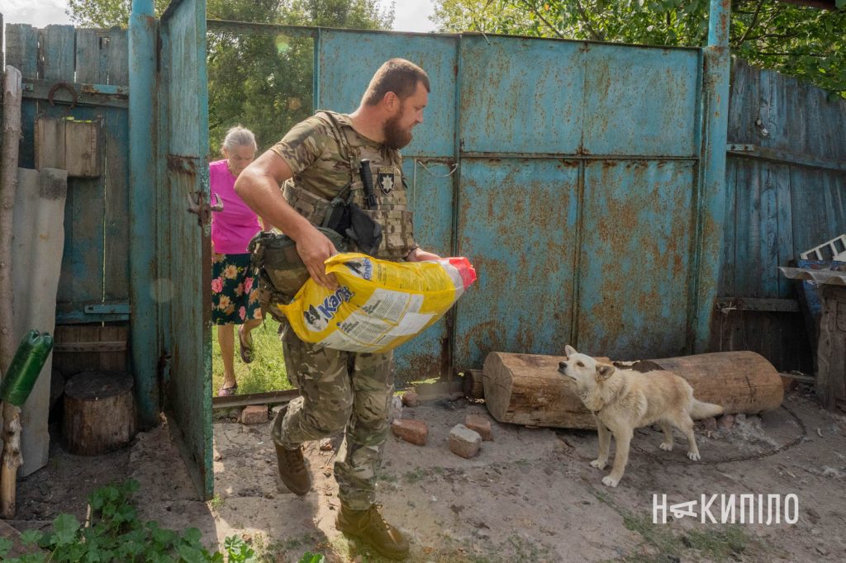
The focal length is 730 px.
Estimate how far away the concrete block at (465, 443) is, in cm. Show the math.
Edge pixels: (464, 425), (464, 458)
True size ≈ 20.3 cm
Apparent size = 458 - 425 = 33 px
Depth = focal length * true size / apparent size = 730 * 20.3 / 33 = 449.1 cm
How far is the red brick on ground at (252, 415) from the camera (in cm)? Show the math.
Edge pixels: (240, 415), (268, 415)
True size ≈ 18.4 cm
Apparent size = 268 - 240 = 28 px
Depth = focal length * true size / apparent size = 730 * 18.4 / 28 = 479.7 cm
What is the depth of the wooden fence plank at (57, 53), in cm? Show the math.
Edge pixels: (57, 25), (57, 81)
True size ≈ 33.0 cm
Apparent size = 81 - 25 = 56 px
Depth = focal length * true size / apparent size = 730 * 33.0 / 56 = 430.2 cm
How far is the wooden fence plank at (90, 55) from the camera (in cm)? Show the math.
Edge pixels: (93, 28), (90, 83)
True size ≈ 32.7 cm
Apparent size = sqrt((93 - 90)^2 + (83 - 28)^2) = 55 px
Depth = focal length * true size / apparent size = 730 * 32.7 / 55 = 434.0 cm
